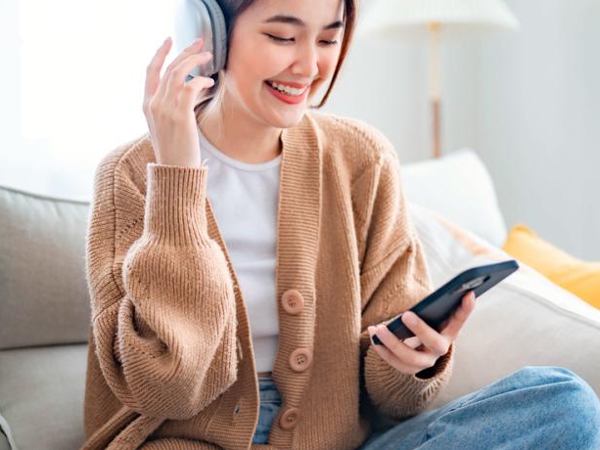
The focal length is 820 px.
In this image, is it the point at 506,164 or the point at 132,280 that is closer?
the point at 132,280

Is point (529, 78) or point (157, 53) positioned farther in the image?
point (529, 78)

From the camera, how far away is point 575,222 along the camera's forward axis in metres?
2.99

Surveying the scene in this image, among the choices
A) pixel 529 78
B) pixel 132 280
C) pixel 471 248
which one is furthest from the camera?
pixel 529 78

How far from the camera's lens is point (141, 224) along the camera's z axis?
114 centimetres

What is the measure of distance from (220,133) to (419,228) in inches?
20.6

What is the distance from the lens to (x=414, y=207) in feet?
5.50

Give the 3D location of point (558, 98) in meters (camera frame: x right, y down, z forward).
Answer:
(0.93, -0.46, 2.97)

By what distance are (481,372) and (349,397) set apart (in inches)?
11.0

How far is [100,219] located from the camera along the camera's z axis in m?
1.14

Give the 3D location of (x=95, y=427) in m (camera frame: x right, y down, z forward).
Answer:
(-0.29, 0.29, 1.16)

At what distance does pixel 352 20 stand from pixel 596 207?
1942mm

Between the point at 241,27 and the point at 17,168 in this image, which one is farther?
the point at 17,168

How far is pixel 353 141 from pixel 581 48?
1.84 m

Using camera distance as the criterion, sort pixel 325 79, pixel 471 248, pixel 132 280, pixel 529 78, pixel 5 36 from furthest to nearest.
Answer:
1. pixel 529 78
2. pixel 5 36
3. pixel 471 248
4. pixel 325 79
5. pixel 132 280

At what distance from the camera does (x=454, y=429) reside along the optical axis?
108cm

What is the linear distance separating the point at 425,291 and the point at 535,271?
0.38m

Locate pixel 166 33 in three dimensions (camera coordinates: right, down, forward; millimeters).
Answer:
(-388, -558, 2350)

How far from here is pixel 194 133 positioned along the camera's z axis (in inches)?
41.9

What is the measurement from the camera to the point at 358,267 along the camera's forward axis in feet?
4.15

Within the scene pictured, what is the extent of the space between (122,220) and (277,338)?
0.29m

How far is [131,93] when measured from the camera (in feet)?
7.52

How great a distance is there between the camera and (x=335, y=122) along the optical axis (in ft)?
4.47
